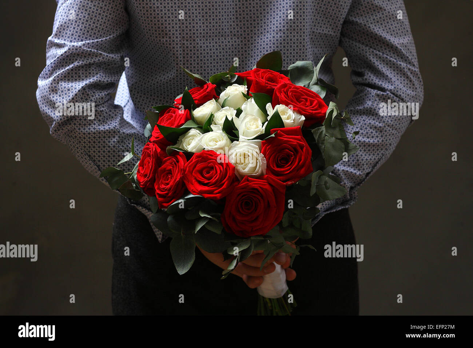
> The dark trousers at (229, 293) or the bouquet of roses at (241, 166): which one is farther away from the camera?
the dark trousers
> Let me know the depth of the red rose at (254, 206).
827 millimeters
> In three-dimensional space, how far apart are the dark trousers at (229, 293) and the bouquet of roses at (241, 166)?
368 millimeters
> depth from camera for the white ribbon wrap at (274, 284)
1038 millimeters
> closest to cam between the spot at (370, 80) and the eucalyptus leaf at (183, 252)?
the eucalyptus leaf at (183, 252)
